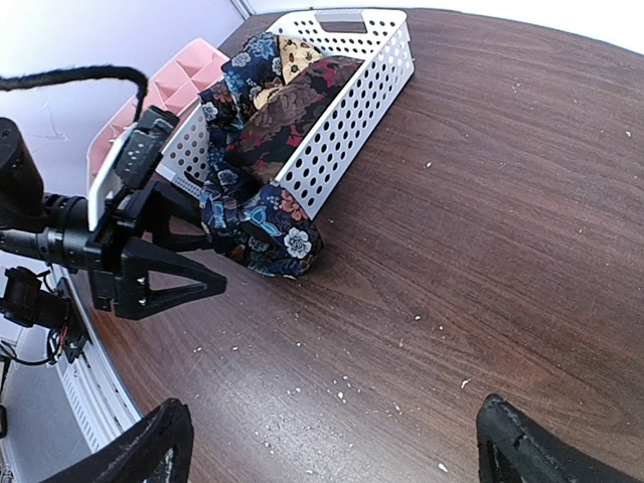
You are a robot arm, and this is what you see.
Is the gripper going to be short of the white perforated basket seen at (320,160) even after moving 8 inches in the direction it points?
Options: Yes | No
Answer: Yes
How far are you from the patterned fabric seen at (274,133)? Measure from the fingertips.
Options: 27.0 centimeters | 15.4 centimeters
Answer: 27.0 centimeters
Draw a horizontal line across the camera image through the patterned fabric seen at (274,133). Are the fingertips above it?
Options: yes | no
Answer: no
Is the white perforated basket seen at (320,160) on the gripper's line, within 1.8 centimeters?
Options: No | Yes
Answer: No
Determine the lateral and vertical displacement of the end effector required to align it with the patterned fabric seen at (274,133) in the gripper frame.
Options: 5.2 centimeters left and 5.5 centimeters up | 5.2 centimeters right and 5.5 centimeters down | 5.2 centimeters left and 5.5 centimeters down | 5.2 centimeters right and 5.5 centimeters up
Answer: 5.2 centimeters left and 5.5 centimeters up
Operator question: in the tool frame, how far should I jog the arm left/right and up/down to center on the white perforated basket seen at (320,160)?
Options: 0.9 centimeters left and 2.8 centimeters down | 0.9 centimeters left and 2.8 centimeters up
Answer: 0.9 centimeters left and 2.8 centimeters up
